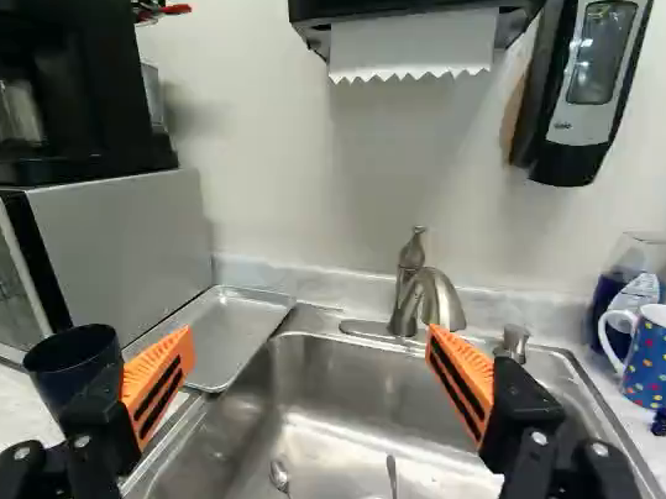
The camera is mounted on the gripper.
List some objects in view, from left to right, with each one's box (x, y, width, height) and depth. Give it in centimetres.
metal tray: [124, 285, 171, 108]; 65.5 cm
metal faucet: [388, 267, 79, 70]; 38.3 cm
soap dispenser: [394, 226, 32, 83]; 53.2 cm

